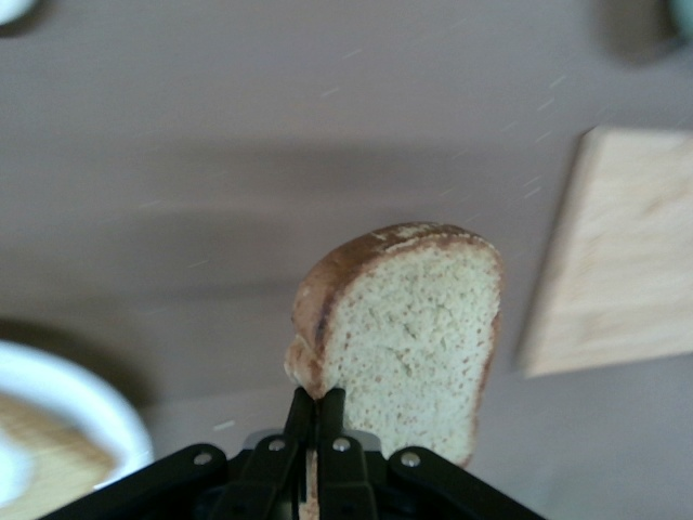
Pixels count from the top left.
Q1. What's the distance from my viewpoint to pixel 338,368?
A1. 145 mm, roughly.

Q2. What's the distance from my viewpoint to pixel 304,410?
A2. 141 mm, roughly.

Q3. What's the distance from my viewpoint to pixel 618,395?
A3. 502 mm, roughly.

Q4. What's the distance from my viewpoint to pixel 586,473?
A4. 557 mm, roughly.

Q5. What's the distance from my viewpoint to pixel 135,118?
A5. 244 mm, roughly.

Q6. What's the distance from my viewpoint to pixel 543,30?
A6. 291 mm, roughly.

